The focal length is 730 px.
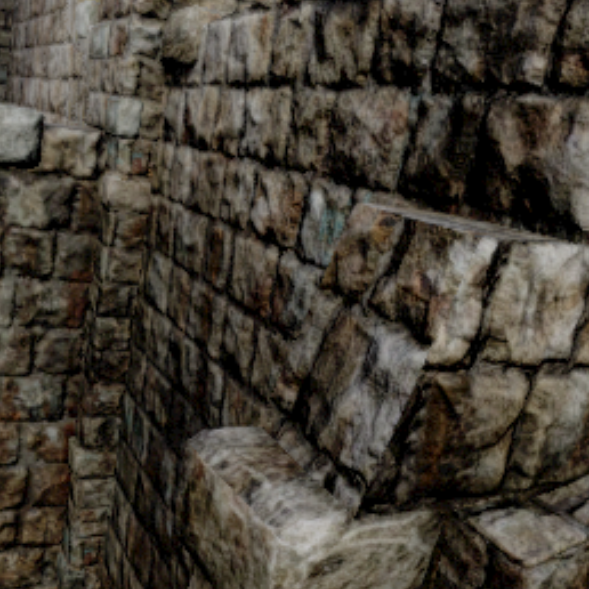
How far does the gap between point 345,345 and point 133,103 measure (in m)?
4.28

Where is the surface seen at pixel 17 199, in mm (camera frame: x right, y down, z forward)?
(-2470, -836, 6317)

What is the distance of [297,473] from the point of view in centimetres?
261

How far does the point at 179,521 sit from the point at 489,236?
1.61 metres

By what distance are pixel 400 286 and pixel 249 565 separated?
1.06 m

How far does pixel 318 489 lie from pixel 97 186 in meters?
4.85

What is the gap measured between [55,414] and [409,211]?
17.1 ft

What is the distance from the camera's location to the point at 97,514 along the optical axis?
718 cm

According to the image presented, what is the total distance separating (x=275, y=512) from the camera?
7.68 ft

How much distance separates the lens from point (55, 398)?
700cm

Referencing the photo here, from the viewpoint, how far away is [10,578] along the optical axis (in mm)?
7273

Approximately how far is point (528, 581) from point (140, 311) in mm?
4879

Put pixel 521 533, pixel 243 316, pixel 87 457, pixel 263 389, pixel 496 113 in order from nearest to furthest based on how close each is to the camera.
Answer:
1. pixel 521 533
2. pixel 496 113
3. pixel 263 389
4. pixel 243 316
5. pixel 87 457

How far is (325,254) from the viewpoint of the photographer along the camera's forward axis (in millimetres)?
3982

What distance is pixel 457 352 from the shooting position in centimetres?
238

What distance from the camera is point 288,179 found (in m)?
4.37

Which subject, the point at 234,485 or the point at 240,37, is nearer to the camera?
the point at 234,485

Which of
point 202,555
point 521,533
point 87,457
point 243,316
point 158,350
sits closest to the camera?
point 521,533

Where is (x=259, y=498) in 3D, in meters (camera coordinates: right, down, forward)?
(-0.12, 0.68, 2.42)

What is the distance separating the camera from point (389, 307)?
255 cm

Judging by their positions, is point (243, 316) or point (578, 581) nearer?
point (578, 581)

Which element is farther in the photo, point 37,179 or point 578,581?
point 37,179

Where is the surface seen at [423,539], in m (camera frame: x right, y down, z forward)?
(0.43, 0.84, 2.52)
